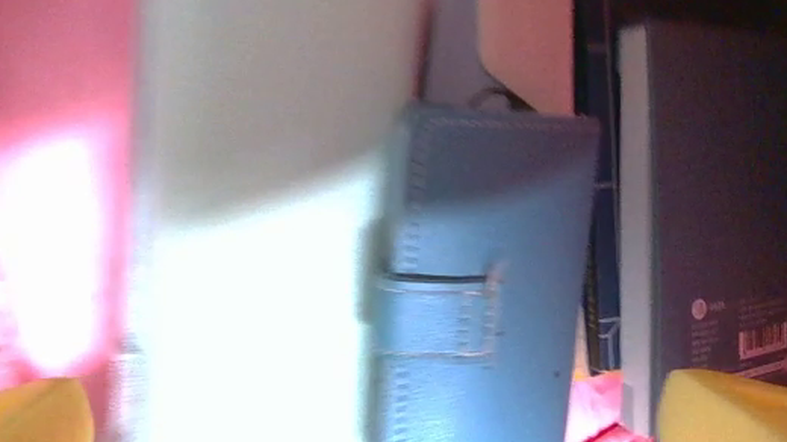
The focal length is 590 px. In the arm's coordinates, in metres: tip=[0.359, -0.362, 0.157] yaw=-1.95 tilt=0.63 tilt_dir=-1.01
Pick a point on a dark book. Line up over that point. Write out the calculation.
Dark book: pixel (715, 140)
Spot straight below the gripper: (276, 332)
Error right in the picture ≈ 0.163 m
Error up in the picture ≈ 0.054 m
Picture right, in the arm's axes = (cos(yaw), sin(yaw)) = (cos(-1.95), sin(-1.95)) = (-0.370, -0.929)
Picture up, in the arm's axes = (-sin(yaw), cos(yaw)) = (0.929, -0.370)
Move = error right * picture right + error up * picture up = 0.163 * (-0.370, -0.929) + 0.054 * (0.929, -0.370) = (-0.010, -0.171) m
Target = tip + move = (0.359, -0.362) + (-0.010, -0.171) = (0.349, -0.533) m
Length of the move = sqrt((-0.010)^2 + (-0.171)^2) = 0.171 m
Lined up before moving (within 0.02 m)? 0.171 >= 0.02, so no
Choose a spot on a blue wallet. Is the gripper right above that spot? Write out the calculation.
Blue wallet: pixel (475, 297)
Spot straight below the gripper: (276, 332)
Error right in the picture ≈ 0.052 m
Error up in the picture ≈ 0.007 m
Picture right, in the arm's axes = (cos(yaw), sin(yaw)) = (cos(-1.95), sin(-1.95)) = (-0.370, -0.929)
Picture up, in the arm's axes = (-sin(yaw), cos(yaw)) = (0.929, -0.370)
Move = error right * picture right + error up * picture up = 0.052 * (-0.370, -0.929) + 0.007 * (0.929, -0.370) = (-0.013, -0.051) m
Target = tip + move = (0.359, -0.362) + (-0.013, -0.051) = (0.346, -0.413) m
Length of the move = sqrt((-0.013)^2 + (-0.051)^2) = 0.053 m
Lined up (within 0.02 m)? 0.053 >= 0.02, so no
